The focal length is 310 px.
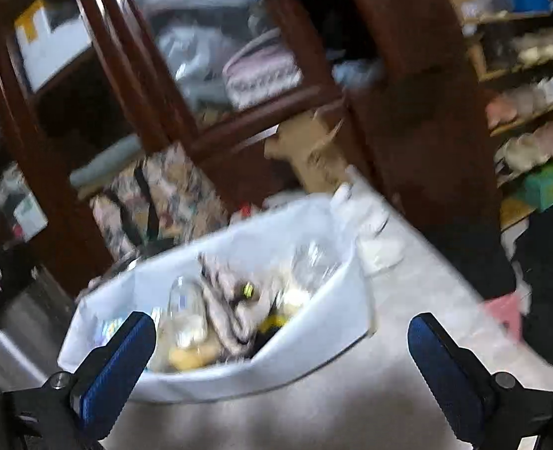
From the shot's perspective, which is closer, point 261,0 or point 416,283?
point 416,283

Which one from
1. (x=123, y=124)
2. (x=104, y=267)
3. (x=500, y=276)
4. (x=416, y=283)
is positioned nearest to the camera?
(x=416, y=283)

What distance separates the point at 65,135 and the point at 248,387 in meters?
0.771

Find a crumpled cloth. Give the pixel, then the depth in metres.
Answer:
(227, 300), 0.234 metres

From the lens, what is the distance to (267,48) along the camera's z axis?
0.609m

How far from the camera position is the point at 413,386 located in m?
0.190

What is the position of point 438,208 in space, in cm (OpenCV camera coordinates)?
(43.1, -4.5, 73.4)

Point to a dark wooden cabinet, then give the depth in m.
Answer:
[147, 32], 0.560 m

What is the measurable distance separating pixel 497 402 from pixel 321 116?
2.141ft

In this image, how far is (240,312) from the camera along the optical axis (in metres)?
0.224

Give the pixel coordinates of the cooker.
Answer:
(3, 300)

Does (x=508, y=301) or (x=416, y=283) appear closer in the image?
(x=416, y=283)

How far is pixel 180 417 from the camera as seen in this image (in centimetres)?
25.0

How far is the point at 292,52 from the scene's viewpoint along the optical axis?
598mm

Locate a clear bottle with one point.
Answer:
(187, 310)

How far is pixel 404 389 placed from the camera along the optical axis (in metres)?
0.191

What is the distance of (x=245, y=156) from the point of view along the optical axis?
670 mm

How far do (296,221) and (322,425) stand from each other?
0.651 feet

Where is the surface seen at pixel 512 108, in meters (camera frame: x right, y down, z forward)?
(0.784, -0.394, 0.740)

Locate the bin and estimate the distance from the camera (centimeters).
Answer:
(326, 320), 21.4 centimeters

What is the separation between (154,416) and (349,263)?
0.258 m

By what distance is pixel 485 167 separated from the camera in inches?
27.50
